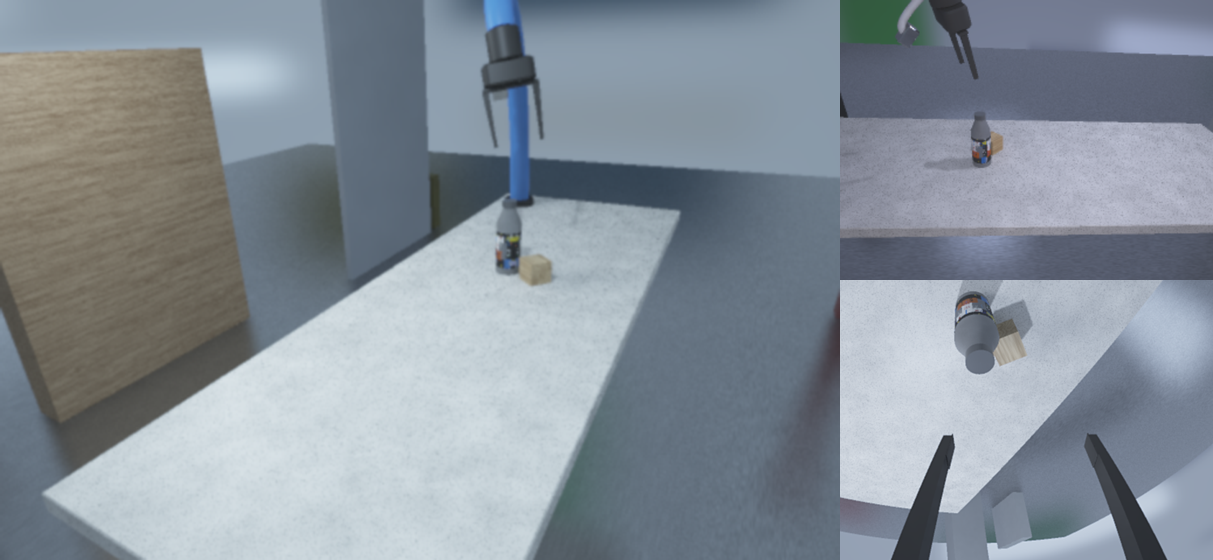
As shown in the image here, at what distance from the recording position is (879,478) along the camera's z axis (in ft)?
2.03

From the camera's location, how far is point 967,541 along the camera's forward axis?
1.78 meters

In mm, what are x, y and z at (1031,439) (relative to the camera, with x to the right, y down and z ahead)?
(38, 146, 1807)

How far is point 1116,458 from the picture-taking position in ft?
8.12

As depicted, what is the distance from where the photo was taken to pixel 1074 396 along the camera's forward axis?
154.9 centimetres

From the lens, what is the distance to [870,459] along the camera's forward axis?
53.8 centimetres

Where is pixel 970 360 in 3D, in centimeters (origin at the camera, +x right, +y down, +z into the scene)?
(-5.4, -5.9, 22.0)

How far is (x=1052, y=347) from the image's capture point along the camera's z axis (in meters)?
0.42

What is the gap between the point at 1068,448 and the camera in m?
2.04

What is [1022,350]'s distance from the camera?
0.35 meters

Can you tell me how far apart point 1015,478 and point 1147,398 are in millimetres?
1428

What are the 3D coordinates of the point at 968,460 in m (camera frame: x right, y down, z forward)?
(-0.159, 0.112, 0.634)

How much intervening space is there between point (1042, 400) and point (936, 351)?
0.834 ft

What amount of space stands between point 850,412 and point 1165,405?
2.25 meters

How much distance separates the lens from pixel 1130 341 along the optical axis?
4.200 feet
